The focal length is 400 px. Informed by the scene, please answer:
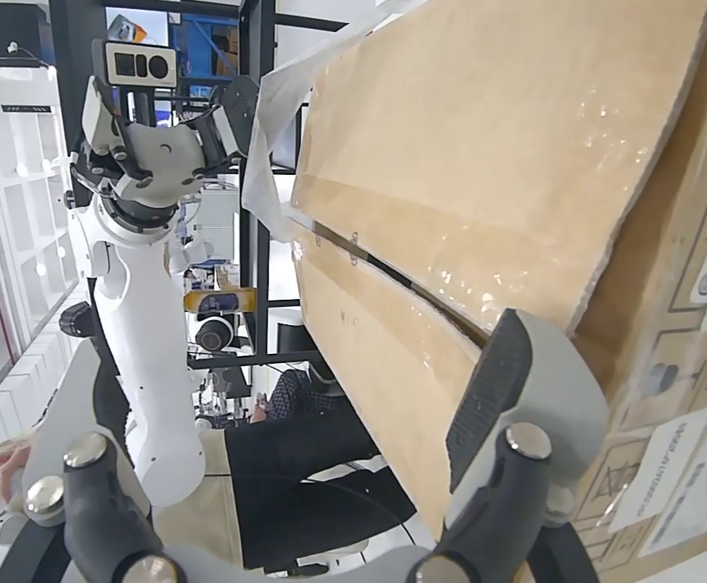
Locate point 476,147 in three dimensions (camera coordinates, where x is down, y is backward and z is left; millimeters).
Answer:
(-46, -134, -40)

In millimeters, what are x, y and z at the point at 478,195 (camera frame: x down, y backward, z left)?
(-29, -132, -40)

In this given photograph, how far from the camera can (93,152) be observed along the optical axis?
0.260 meters

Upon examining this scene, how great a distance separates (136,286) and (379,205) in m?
0.319

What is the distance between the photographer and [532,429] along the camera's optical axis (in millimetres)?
77

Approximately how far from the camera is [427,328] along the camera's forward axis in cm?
16.4

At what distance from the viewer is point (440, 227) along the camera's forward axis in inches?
5.93

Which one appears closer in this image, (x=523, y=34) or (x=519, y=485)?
(x=519, y=485)

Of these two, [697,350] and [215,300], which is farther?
[215,300]

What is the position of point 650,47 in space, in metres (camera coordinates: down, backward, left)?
(-0.051, -0.085, -0.062)

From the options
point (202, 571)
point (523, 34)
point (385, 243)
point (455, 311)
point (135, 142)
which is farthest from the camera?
point (135, 142)

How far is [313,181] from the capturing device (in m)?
0.302

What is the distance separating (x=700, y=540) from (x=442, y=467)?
128 mm

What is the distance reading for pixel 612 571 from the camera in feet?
0.526

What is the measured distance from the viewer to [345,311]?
0.856ft

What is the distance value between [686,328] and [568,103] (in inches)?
2.67

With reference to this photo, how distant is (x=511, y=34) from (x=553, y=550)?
0.133m

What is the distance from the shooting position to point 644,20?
8.6 cm

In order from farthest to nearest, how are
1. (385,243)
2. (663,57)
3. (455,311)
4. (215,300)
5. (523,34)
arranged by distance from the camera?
(215,300), (385,243), (455,311), (523,34), (663,57)

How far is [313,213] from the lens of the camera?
0.971ft

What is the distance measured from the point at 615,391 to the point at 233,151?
293 millimetres

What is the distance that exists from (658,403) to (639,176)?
7.1 cm

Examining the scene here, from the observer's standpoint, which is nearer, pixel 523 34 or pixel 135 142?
pixel 523 34
